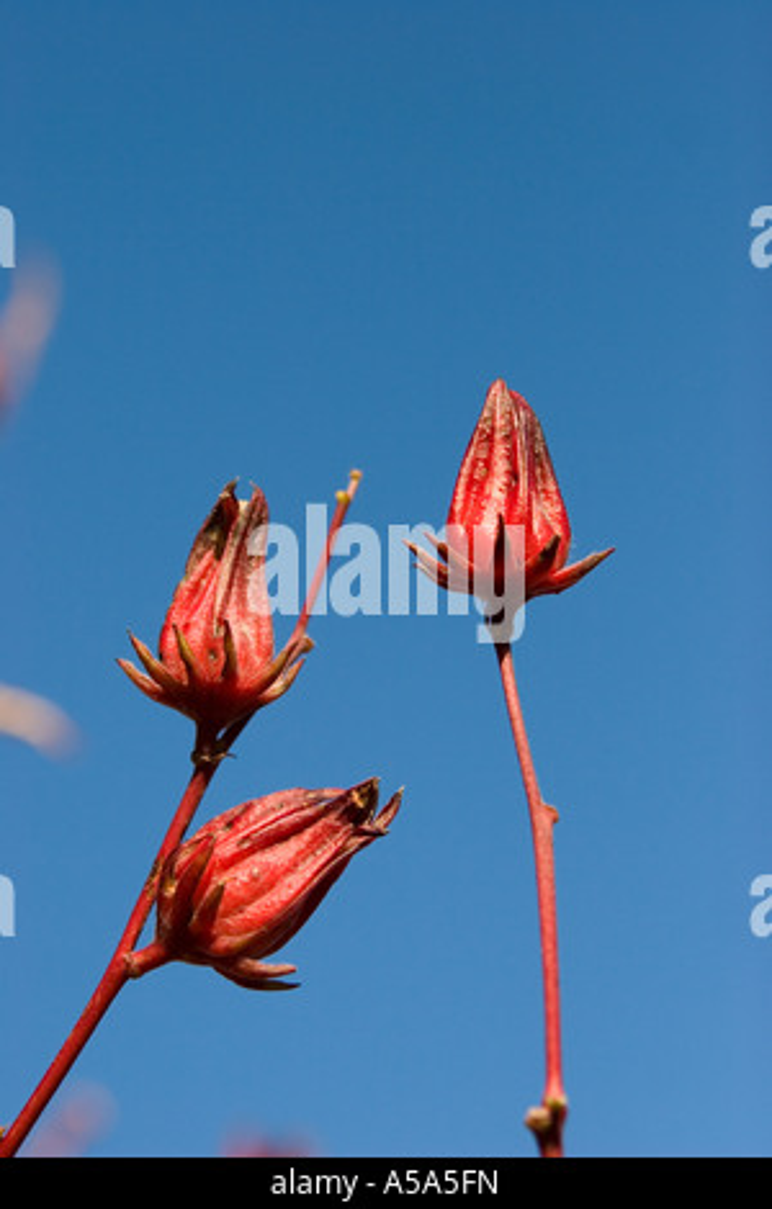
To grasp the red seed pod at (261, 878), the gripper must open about 3.2 cm.
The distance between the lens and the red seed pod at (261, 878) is 46.0 cm.
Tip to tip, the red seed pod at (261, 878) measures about 5.8 cm.
